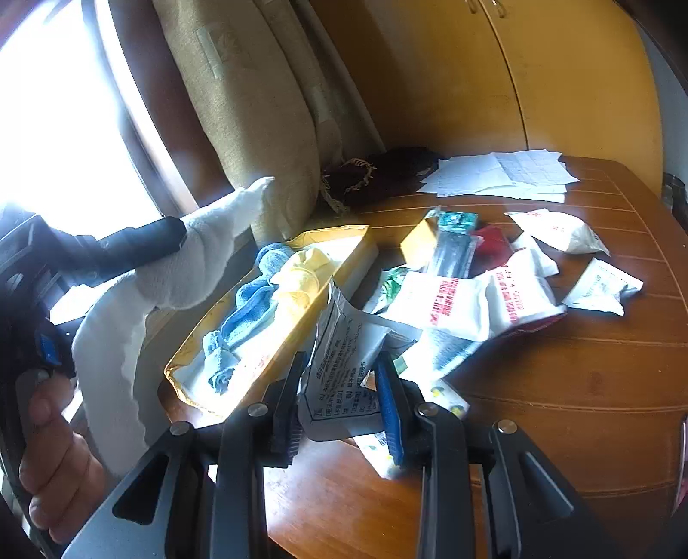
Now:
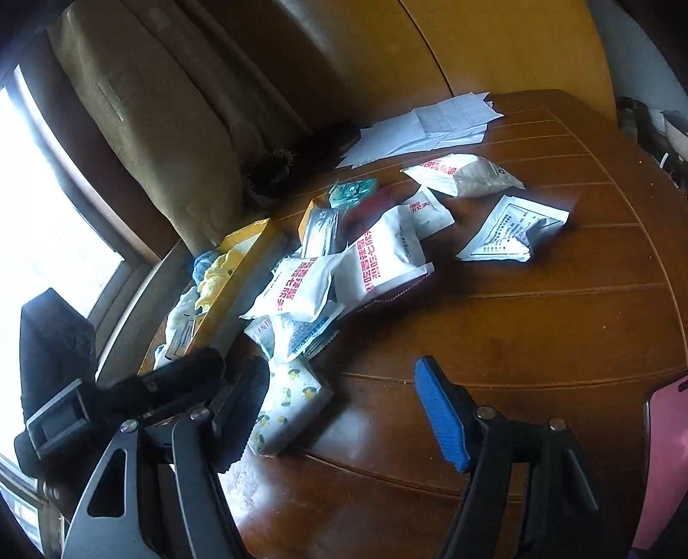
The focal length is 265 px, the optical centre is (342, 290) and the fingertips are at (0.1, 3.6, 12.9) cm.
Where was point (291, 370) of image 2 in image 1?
[434, 387]
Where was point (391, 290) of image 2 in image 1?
[530, 323]
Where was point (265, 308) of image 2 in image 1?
[411, 320]
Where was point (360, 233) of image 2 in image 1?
[494, 265]
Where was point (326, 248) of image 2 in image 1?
[461, 272]
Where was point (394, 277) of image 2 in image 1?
[537, 312]
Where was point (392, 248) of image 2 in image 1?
[535, 286]
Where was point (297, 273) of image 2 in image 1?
[445, 291]
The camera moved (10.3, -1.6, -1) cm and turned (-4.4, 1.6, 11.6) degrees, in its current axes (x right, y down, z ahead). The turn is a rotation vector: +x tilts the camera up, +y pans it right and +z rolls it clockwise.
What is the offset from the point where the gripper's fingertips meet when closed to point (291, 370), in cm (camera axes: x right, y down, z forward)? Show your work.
In image 1: (434, 387)
Lens distortion: too large to triangulate
Depth: about 17.9 cm
Right of the camera: about -3.6 cm
Down from the camera: about 5.7 cm
From the fingertips = (right, down, depth) - fingertips = (-3.6, 5.7, 17.9) - (0.1, 3.6, 12.9) = (-3.7, 2.1, 5.0) cm
If I closed now, would that point be between the fingertips? no
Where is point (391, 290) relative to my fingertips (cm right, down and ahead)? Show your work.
In image 1: (530, 323)
Lens distortion: too large to triangulate
Depth: about 17.2 cm
Right of the camera = (x - centre x) * depth / focal length = (391 - 342) * 17.2 / 265 = 3.2 cm
Down from the camera = (y - centre y) * depth / focal length = (290 - 290) * 17.2 / 265 = 0.0 cm
From the fingertips = (right, down, depth) - fingertips = (3.2, 0.0, 17.2) - (0.1, 3.6, 12.9) = (3.1, -3.6, 4.3) cm
If I closed now, would that point be between the fingertips? no
